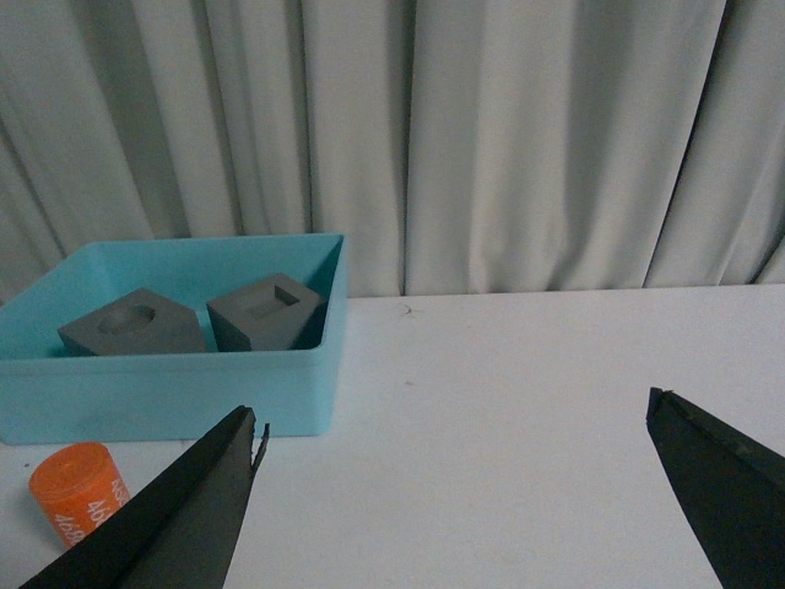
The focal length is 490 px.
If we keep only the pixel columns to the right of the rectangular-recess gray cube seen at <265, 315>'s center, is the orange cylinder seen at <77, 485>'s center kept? No.
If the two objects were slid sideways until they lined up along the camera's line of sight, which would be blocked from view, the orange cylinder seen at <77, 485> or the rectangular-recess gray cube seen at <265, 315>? The rectangular-recess gray cube.
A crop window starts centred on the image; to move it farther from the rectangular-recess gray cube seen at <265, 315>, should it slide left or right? Right.
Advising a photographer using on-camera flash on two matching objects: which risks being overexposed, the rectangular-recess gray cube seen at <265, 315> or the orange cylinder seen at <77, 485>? The orange cylinder.
